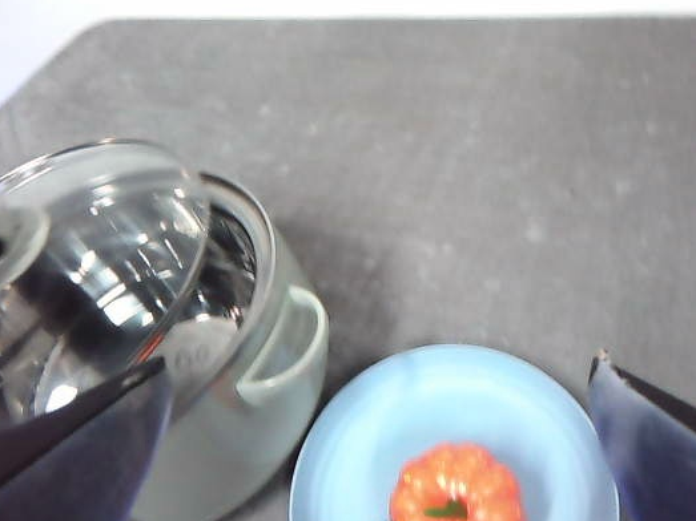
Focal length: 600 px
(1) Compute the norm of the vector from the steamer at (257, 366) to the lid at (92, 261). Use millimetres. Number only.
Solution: 200
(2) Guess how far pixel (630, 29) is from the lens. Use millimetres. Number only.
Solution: 642
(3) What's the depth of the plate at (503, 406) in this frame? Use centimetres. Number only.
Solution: 41.0
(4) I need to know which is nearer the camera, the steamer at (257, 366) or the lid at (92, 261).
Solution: steamer
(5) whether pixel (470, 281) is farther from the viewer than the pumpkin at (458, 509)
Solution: yes
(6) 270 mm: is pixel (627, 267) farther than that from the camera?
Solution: yes
